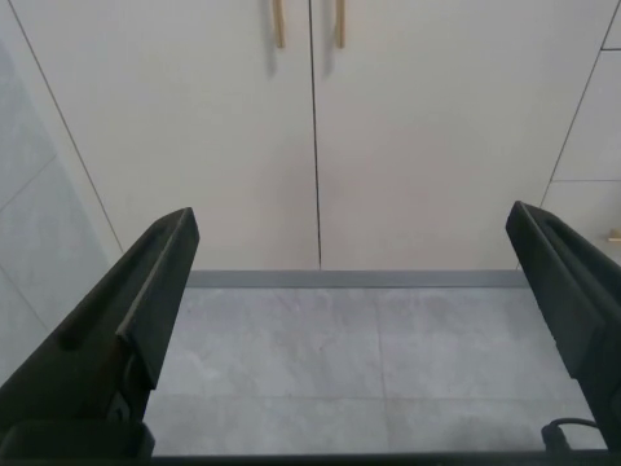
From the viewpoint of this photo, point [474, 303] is 952 millimetres away.
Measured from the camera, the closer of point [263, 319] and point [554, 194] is point [554, 194].
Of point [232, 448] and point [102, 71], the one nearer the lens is point [102, 71].
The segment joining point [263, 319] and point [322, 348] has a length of 153 millimetres.
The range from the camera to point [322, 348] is 890 millimetres.
